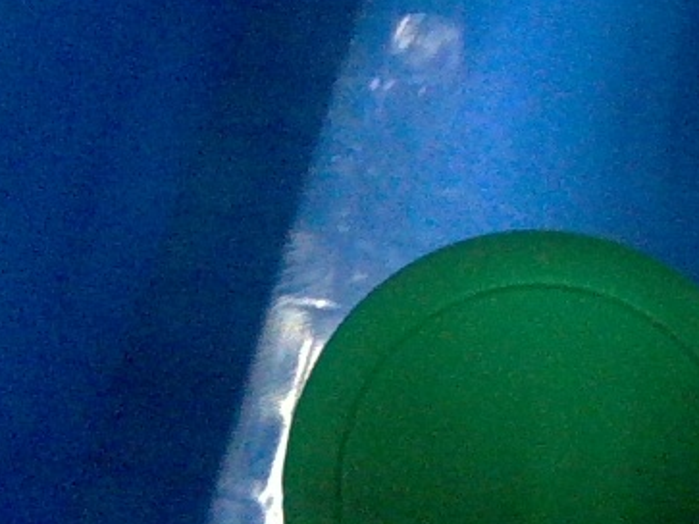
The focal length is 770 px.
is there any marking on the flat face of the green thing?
yes, a thin curved line runs around it just inside the edge.

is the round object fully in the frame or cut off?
it's cut off by the bottom and right edges of the photo.

From this vantage point, how far off is pixel (x=268, y=286)? Reply in plain English.
Looking through the camera, pixel (x=268, y=286) is about 24.8 centimeters away.

how far away is the spot at (x=549, y=455) from the camera in this shot
Reply in plain English.
The spot at (x=549, y=455) appears at a camera distance of 6.5 centimeters.

Work out how far pixel (x=364, y=405) is from the camera's viewpoint. Reply in plain English.
Looking through the camera, pixel (x=364, y=405) is about 6.8 centimeters away.

farther from camera: pixel (x=628, y=205) than pixel (x=389, y=363)?
Yep.

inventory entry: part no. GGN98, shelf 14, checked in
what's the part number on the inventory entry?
GGN98

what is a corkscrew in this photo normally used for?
there's no corkscrew to be seen here

